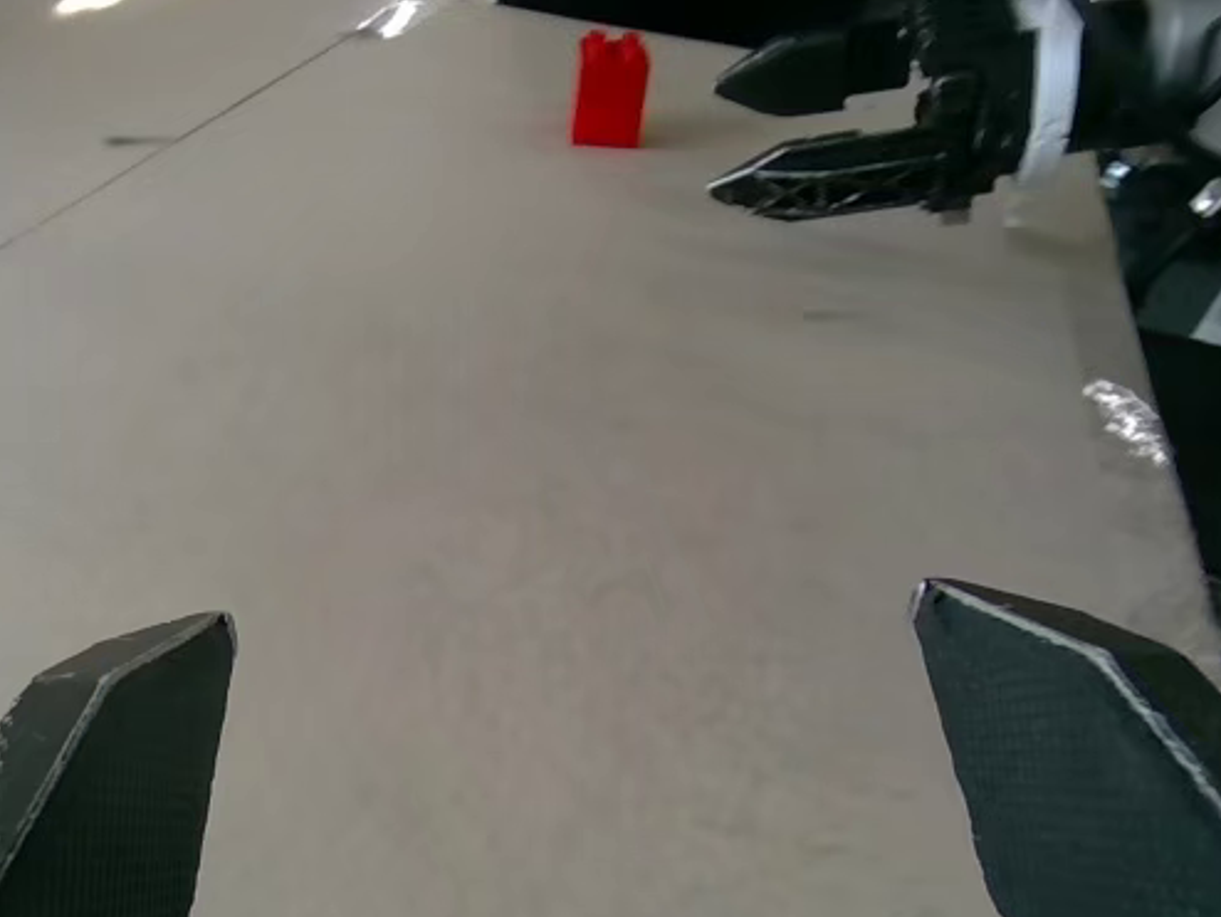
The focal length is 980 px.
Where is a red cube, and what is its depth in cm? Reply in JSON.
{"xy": [609, 90], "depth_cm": 40.1}
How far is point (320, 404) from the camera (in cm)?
27.1
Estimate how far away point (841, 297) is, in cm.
31.9
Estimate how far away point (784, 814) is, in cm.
18.1
